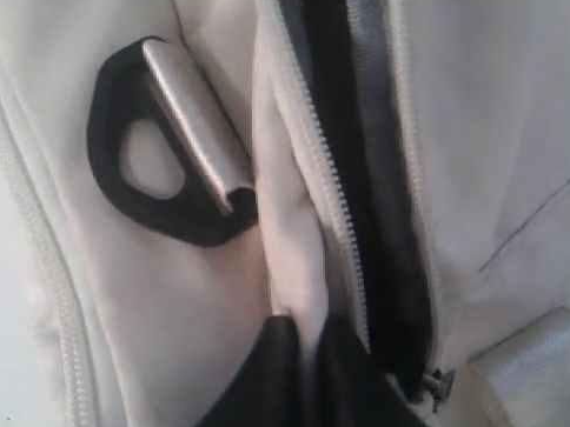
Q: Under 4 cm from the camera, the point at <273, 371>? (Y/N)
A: N
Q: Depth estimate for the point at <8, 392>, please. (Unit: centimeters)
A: 31.0 cm
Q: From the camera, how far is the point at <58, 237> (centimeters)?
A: 14.9 cm
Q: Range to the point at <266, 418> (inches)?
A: 3.3 in
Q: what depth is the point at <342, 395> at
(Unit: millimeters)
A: 88 mm
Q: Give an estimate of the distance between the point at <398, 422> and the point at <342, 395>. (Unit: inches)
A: 0.5 in
